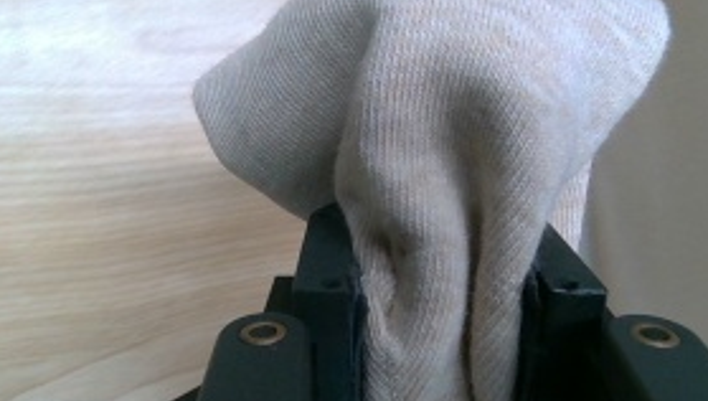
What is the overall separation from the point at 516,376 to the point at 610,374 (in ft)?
0.056

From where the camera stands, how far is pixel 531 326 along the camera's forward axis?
0.081m

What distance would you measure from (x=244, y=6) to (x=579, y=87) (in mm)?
123

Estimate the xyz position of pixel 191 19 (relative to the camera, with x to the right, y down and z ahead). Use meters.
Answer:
(-0.049, -0.055, 0.174)

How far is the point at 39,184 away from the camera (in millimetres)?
165

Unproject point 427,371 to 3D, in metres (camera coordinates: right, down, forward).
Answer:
(0.011, 0.026, 0.082)

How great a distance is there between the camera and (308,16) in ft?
0.297

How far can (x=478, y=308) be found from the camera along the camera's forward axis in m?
0.084

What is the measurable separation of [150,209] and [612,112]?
0.135m

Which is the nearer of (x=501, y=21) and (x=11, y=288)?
(x=501, y=21)

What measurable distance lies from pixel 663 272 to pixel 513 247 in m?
0.117

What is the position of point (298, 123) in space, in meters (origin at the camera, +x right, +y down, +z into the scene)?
(-0.009, -0.013, 0.096)

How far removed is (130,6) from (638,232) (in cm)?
17.5

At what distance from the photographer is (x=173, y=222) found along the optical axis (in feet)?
0.574

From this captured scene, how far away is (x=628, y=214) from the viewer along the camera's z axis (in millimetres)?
183

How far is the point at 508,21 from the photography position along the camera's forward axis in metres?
0.081

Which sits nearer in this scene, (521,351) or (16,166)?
(521,351)

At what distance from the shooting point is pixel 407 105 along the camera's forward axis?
0.267 ft

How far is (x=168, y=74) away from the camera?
0.568 feet

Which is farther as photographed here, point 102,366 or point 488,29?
point 102,366
